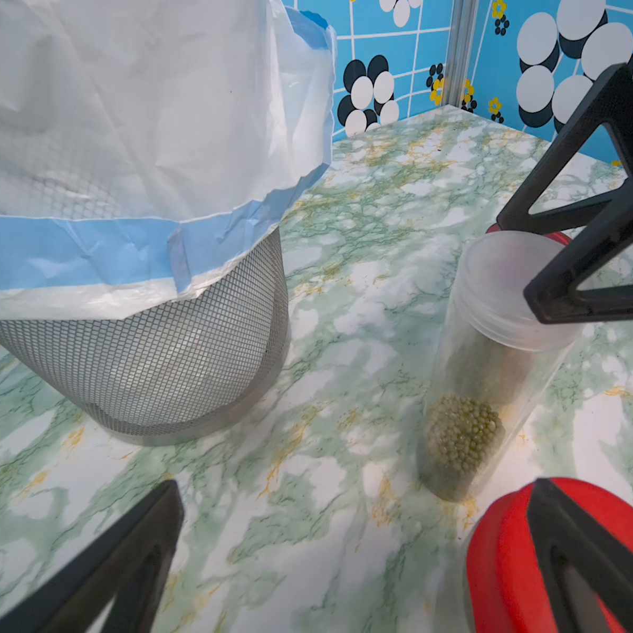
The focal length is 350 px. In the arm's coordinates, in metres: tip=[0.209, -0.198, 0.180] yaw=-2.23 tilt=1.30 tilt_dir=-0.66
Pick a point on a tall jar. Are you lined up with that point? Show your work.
Tall jar: pixel (481, 373)
Going straight down, the gripper lands at: (350, 616)
Gap right in the picture: about 0.060 m
Gap up in the picture: about 0.061 m
Picture right, in the arm's axes = (cos(yaw), sin(yaw)) = (cos(-2.23), sin(-2.23)) = (-0.612, -0.790)
Picture up, in the arm's axes = (-sin(yaw), cos(yaw)) = (0.790, -0.612)
Move = gap right * picture right + gap up * picture up = 0.060 * (-0.612, -0.790) + 0.061 * (0.790, -0.612) = (0.011, -0.085) m
New position = tip + move = (0.209, -0.198) + (0.011, -0.085) = (0.220, -0.283) m
Length of the move = sqrt(0.011^2 + (-0.085)^2) = 0.086 m
Lined up (within 0.02 m)? 0.086 >= 0.02, so no
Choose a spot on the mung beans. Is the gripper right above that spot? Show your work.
Mung beans: pixel (466, 433)
Going straight down, the gripper lands at: (350, 616)
Gap right in the picture: about 0.065 m
Gap up in the picture: about 0.060 m
Picture right, in the arm's axes = (cos(yaw), sin(yaw)) = (cos(-2.23), sin(-2.23)) = (-0.612, -0.790)
Picture up, in the arm's axes = (-sin(yaw), cos(yaw)) = (0.790, -0.612)
Move = gap right * picture right + gap up * picture up = 0.065 * (-0.612, -0.790) + 0.060 * (0.790, -0.612) = (0.008, -0.088) m
New position = tip + move = (0.209, -0.198) + (0.008, -0.088) = (0.217, -0.286) m
Length of the move = sqrt(0.008^2 + (-0.088)^2) = 0.088 m
Lined up (within 0.02 m)? 0.088 >= 0.02, so no
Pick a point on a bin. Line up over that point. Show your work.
Bin: pixel (162, 373)
Going straight down, the gripper lands at: (350, 616)
Gap right in the picture: about -0.123 m
Gap up in the picture: about 0.105 m
Picture right, in the arm's axes = (cos(yaw), sin(yaw)) = (cos(-2.23), sin(-2.23)) = (-0.612, -0.790)
Picture up, in the arm's axes = (-sin(yaw), cos(yaw)) = (0.790, -0.612)
Move = gap right * picture right + gap up * picture up = -0.123 * (-0.612, -0.790) + 0.105 * (0.790, -0.612) = (0.158, 0.033) m
New position = tip + move = (0.209, -0.198) + (0.158, 0.033) = (0.367, -0.165) m
Length of the move = sqrt(0.158^2 + 0.033^2) = 0.161 m
Lined up already (within 0.02 m)? 0.161 >= 0.02, so no
